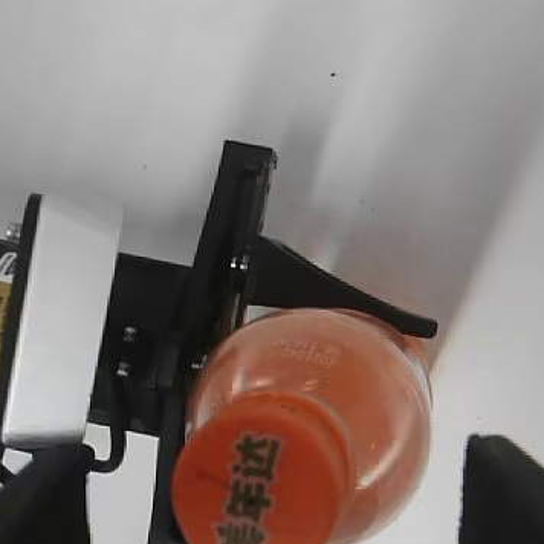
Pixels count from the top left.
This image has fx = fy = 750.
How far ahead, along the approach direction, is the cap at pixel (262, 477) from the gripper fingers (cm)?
0.5

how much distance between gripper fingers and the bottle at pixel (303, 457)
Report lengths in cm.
0.9

